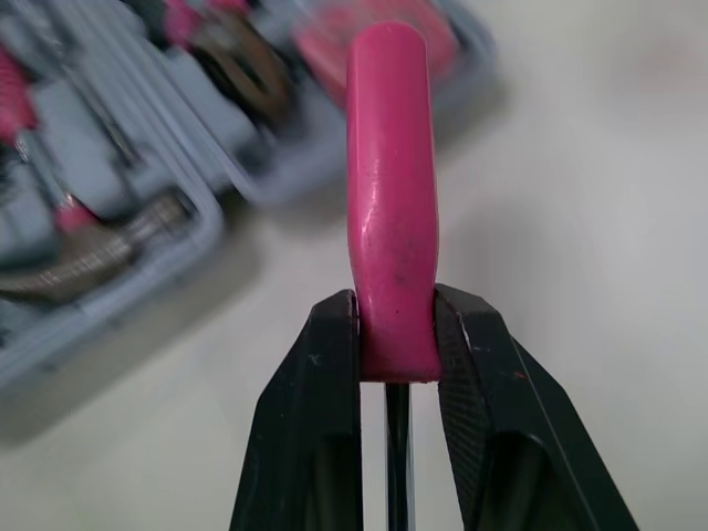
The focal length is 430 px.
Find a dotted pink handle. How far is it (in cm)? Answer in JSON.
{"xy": [392, 221], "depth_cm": 9.3}
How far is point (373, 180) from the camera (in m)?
0.096
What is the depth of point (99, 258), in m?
0.142
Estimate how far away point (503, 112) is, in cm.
16.9
